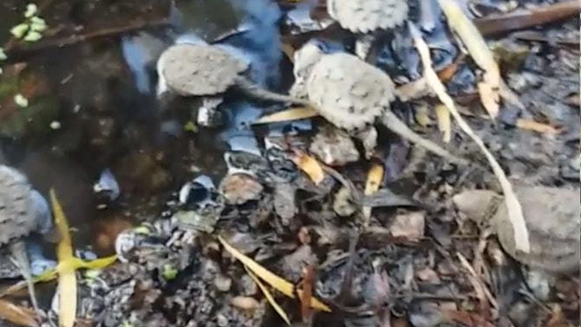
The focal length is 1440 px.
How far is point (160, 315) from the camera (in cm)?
46.6
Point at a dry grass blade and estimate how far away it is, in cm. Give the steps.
Pixel: (468, 130)
Endpoints: (408, 25), (528, 251)
Apparent size = √((528 − 408)² + (251 − 25)²) = 256 px
Actual size ≈ 8.5 cm
Distance from the camera = focal length × actual size / apparent size = 1440 × 8.5 / 256 = 47.8 cm
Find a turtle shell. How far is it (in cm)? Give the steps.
Pixel: (349, 90)
Endpoints: (309, 76), (388, 106)
Apparent size = √((388 − 309)² + (106 − 76)²) = 85 px
Actual size ≈ 2.8 cm
Distance from the camera = focal length × actual size / apparent size = 1440 × 2.8 / 85 = 47.4 cm
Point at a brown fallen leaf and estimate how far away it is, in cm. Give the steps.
Pixel: (270, 276)
Endpoints: (218, 238), (330, 311)
Apparent size = √((330 − 218)² + (311 − 238)²) = 134 px
Actual size ≈ 4.3 cm
Distance from the camera = focal length × actual size / apparent size = 1440 × 4.3 / 134 = 46.2 cm
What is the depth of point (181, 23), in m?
0.49
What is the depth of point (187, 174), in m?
0.48
